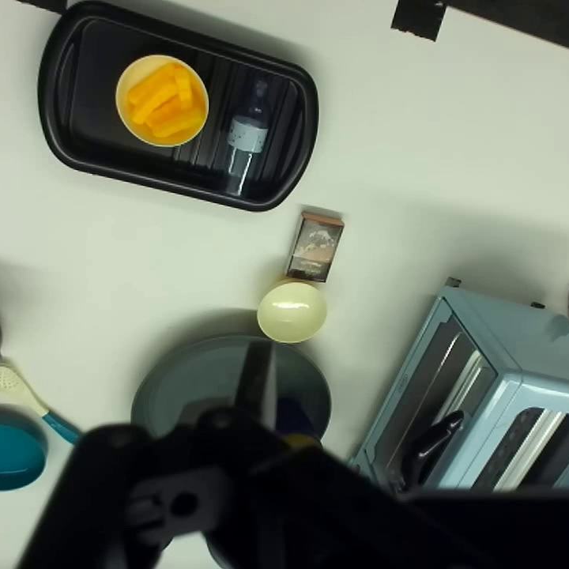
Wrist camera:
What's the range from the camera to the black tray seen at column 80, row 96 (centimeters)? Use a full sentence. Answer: The estimated depth of the black tray seen at column 80, row 96 from the camera is 54.6 cm.
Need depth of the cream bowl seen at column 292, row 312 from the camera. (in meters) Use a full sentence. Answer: The camera sees the cream bowl seen at column 292, row 312 at a depth of 0.683 m.
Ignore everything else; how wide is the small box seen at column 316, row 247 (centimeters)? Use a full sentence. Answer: To fit around the small box seen at column 316, row 247, the fingers should spread 4.9 cm.
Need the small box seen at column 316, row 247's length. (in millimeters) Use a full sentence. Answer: At full length, the small box seen at column 316, row 247 measures close to 87 mm.
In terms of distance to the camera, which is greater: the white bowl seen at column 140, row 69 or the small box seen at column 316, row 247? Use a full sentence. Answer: Measured from the camera, the farther of the white bowl seen at column 140, row 69 and the small box seen at column 316, row 247 is the small box.
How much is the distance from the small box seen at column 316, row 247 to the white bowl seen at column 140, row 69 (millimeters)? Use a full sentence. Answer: Between the small box seen at column 316, row 247 and the white bowl seen at column 140, row 69, the distance is 257 mm.
